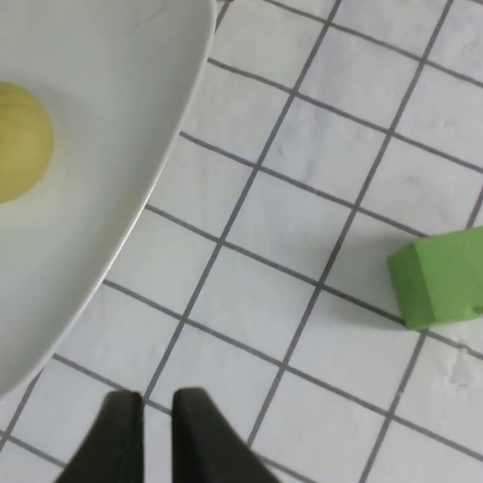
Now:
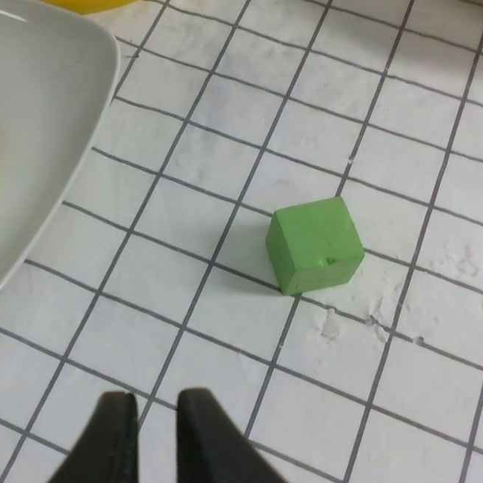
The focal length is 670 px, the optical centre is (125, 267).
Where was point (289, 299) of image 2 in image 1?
[413, 335]
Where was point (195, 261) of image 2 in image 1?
[299, 283]
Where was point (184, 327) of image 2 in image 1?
[284, 366]
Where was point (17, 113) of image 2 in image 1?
[83, 82]
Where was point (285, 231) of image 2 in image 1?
[425, 267]
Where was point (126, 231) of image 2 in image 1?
[216, 242]
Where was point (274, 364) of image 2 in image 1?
[392, 415]
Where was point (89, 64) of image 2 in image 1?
[173, 18]
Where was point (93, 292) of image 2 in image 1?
[177, 319]
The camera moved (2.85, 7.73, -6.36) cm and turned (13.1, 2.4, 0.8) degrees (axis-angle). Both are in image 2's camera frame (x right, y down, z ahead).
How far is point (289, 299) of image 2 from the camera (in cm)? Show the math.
In image 1: (413, 335)
Lens distortion: small
Corrected for the turn = (413, 335) rotated by (-13.1, -2.4, -0.8) degrees = (396, 490)
Parallax in y = 490 - 299 = 191 px
Pixels from centre = 490 - 267 = 223 px
Depth = (focal length * move down - pixels from centre * move ahead) / parallax = (670 * 7.73 - 223 * (-6.36)) / 191 = (5179.1 - (-1418.28)) / 191 = 6597.38 / 191 = 34.5 cm
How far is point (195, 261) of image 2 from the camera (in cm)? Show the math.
In image 1: (299, 283)
Lens distortion: small
Corrected for the turn = (299, 283) rotated by (-13.1, -2.4, -0.8) degrees = (276, 437)
Parallax in y = 437 - 261 = 176 px
Pixels from centre = 437 - 267 = 170 px
Depth = (focal length * move down - pixels from centre * move ahead) / parallax = (670 * 7.73 - 170 * (-6.36)) / 176 = (5179.1 - (-1081.2)) / 176 = 6260.3 / 176 = 35.6 cm
